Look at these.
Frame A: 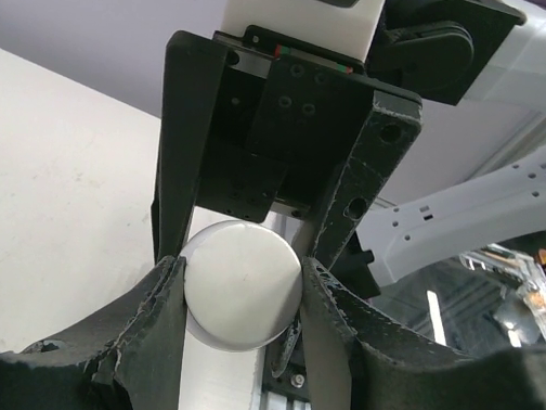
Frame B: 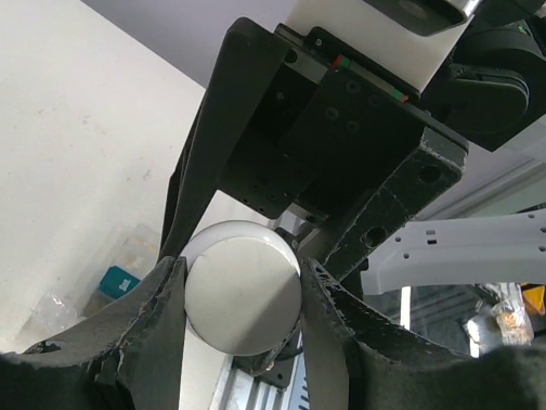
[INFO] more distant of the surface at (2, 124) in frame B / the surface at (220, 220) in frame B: The surface at (220, 220) in frame B
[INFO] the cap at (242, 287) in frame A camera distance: 13.6 centimetres
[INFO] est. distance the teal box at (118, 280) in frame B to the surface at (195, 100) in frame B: 30.9 centimetres
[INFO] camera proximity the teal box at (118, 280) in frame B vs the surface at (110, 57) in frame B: The teal box at (118, 280) in frame B
